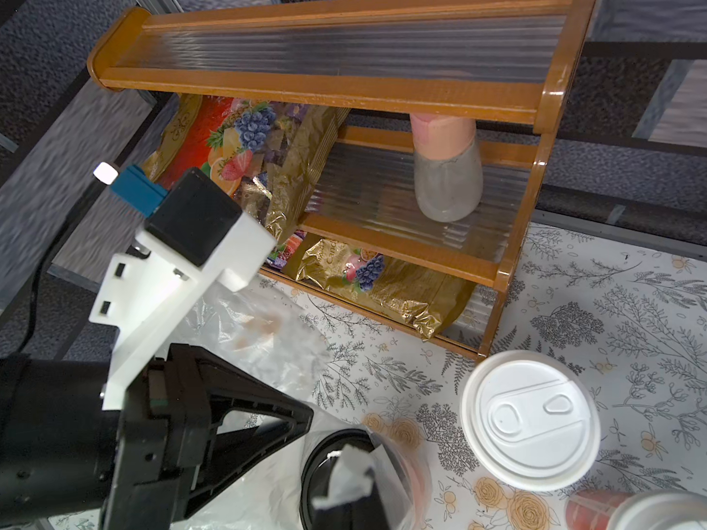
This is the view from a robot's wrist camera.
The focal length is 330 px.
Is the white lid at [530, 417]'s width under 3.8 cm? Nope
